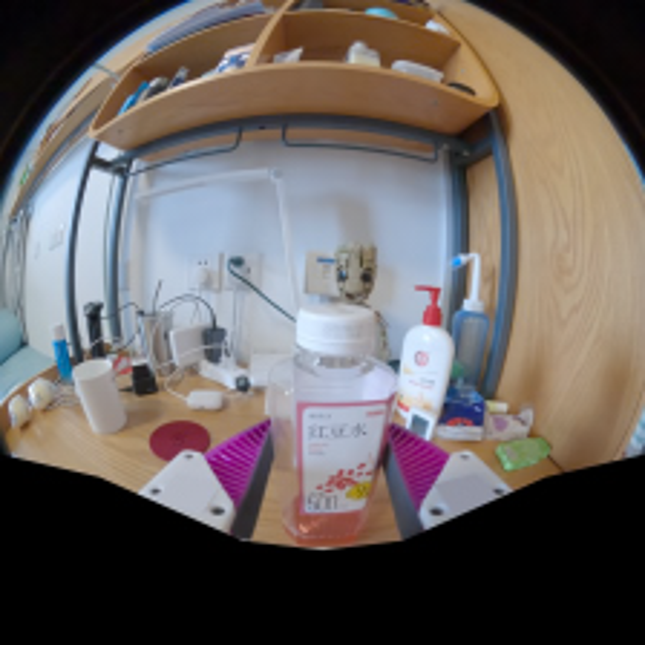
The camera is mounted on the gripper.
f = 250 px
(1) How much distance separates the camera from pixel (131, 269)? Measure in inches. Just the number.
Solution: 19.6
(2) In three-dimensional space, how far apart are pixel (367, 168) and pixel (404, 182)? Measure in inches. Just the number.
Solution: 3.5
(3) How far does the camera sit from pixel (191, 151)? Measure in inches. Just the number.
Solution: 17.2
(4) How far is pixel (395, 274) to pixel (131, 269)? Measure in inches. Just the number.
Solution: 25.8
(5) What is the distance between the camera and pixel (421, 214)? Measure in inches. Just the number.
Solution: 19.5
